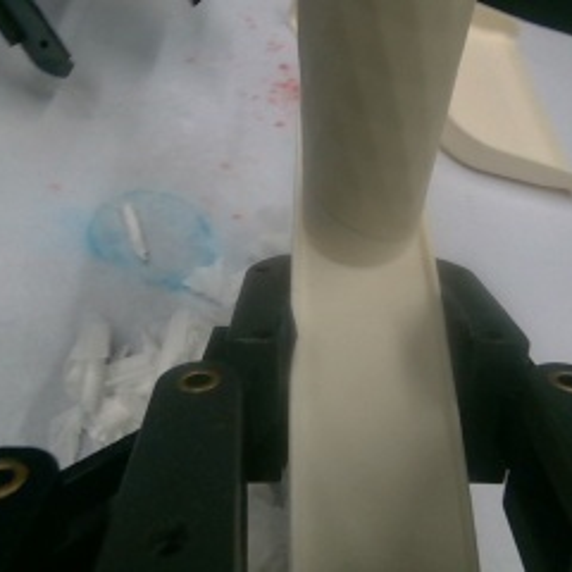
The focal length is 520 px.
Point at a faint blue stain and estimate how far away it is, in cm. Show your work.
Position in the image: (175, 227)
Edges: (99, 209), (211, 262)
Apparent size = √((211 - 99)² + (262 - 209)²) = 124 px
Physical size ≈ 4.7 cm
Distance = focal length · physical size / apparent size = 520 · 4.7 / 124 = 19.7 cm
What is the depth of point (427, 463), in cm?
7.6
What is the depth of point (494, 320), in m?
0.085
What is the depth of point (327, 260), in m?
0.099
